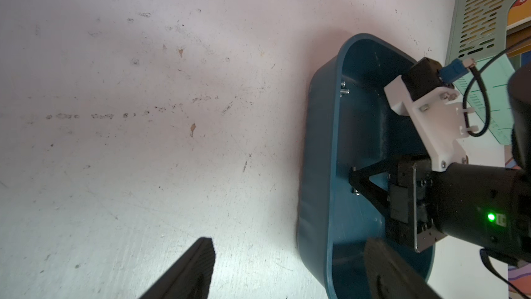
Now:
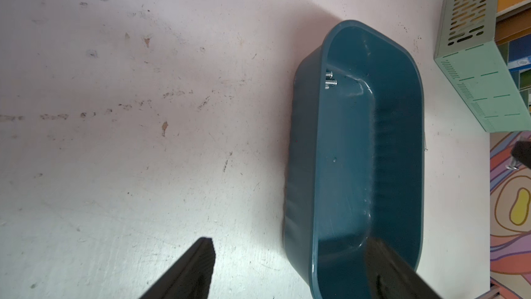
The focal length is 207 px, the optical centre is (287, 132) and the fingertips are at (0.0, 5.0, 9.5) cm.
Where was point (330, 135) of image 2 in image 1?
[342, 141]
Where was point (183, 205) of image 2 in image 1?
[206, 201]
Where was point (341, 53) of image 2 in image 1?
[354, 64]
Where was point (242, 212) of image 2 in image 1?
[259, 211]
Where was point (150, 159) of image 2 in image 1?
[179, 157]
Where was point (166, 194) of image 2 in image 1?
[191, 190]
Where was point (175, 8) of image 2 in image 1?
[205, 23]
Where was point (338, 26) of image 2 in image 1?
[352, 39]
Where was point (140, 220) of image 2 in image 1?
[169, 213]
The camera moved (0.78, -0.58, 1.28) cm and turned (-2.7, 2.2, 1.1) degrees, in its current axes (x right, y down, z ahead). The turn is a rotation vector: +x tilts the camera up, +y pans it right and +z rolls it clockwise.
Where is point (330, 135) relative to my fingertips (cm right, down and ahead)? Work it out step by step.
Match in image 1: (342, 141)
Lens distortion: small
With the camera's turn undone = (342, 141) rotated by (2.7, -2.2, -1.1) degrees = (334, 130)
Shift in y = 130 - 135 = -5 px, too small to triangulate
Estimated depth: about 25.0 cm
Right of the camera = (x - centre x) * depth / focal length = (330 - 287) * 25.0 / 207 = 5.2 cm
Down from the camera = (y - centre y) * depth / focal length = (135 - 132) * 25.0 / 207 = 0.4 cm
From the fingertips = (right, down, depth) - fingertips = (5.2, 0.4, 25.0) - (0.0, 5.0, 9.5) = (5.2, -4.6, 15.5) cm
Is that point where the fingertips would close? no
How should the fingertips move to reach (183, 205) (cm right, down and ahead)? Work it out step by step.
Match in image 1: (206, 201)
Lens distortion: small
With the camera's turn undone = (206, 201) rotated by (2.7, -2.2, -1.1) degrees = (199, 193)
Shift in x = 199 - 183 = 16 px
Pixels from centre = 199 - 287 = -88 px
Depth = (focal length * move right - pixels from centre * move ahead) / shift = (207 * 0.78 - (-88) * 1.28) / 16 = (161.46 - (-112.64)) / 16 = 274.1 / 16 = 17.1 cm
Right of the camera: about -8.7 cm
Down from the camera: about 5.6 cm
From the fingertips = (right, down, depth) - fingertips = (-8.7, 5.6, 17.1) - (0.0, 5.0, 9.5) = (-8.7, 0.6, 7.6) cm
Is that point where the fingertips would close? no
